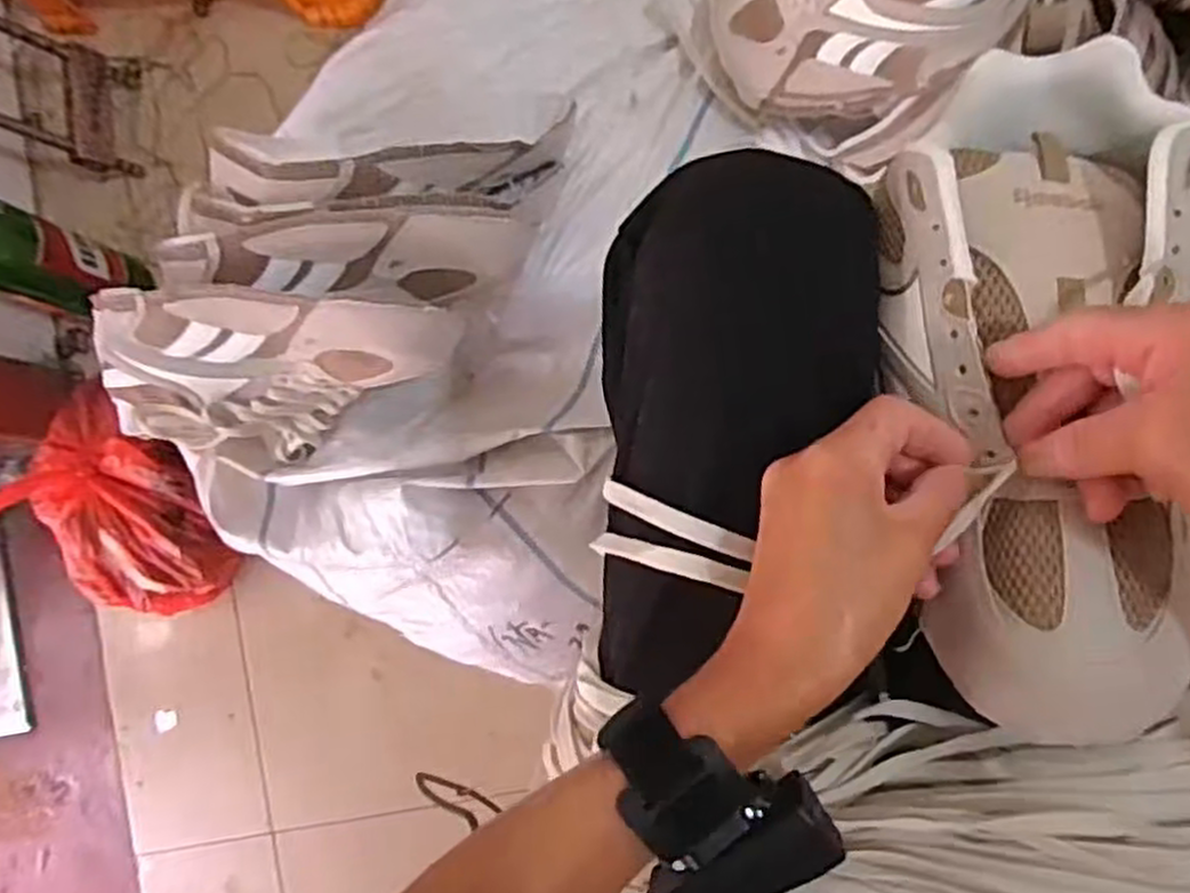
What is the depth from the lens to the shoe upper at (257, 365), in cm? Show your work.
Edges: (93, 333), (449, 365)
Real size parallel to the image plane ≈ 24.1 cm
Size in the image = √((449 - 93)² + (365 - 333)²) = 357 px
Focal length ≈ 850 px
Depth = focal length × real size / size in the image = 850 × 24.1 / 357 = 57.4 cm
